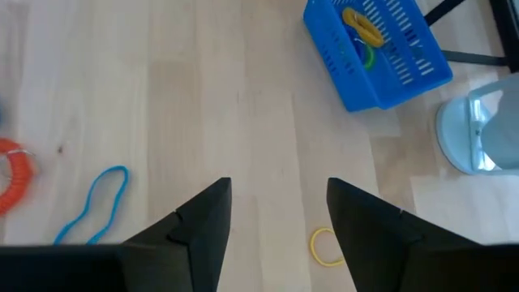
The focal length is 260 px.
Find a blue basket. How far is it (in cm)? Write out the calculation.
Position in the image: (409, 70)
Opposite edges: (326, 65), (423, 19)
Size in pixels = √((423 - 326)² + (65 - 19)²) = 107 px
True size ≈ 11.6 cm
Distance = focal length × true size / size in pixels = 260 × 11.6 / 107 = 28.2 cm
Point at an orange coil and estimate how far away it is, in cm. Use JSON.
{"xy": [22, 173], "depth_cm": 19.0}
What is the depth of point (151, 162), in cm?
22.4
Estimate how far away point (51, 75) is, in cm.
21.5
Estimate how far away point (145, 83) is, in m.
0.24
